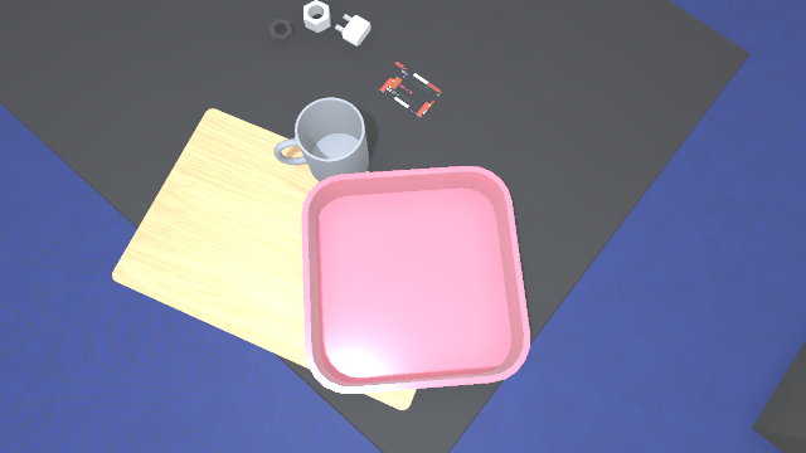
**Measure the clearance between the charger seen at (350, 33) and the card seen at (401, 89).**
6.1 centimetres

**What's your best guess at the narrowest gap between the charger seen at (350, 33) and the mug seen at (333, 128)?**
14.3 centimetres

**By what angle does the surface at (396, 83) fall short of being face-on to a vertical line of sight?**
0 deg

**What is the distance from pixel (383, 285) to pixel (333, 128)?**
23.4 centimetres

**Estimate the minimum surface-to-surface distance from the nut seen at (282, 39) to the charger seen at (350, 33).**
6.4 centimetres

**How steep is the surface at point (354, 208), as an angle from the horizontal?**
0 deg

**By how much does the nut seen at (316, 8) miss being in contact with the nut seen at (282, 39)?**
2.2 centimetres

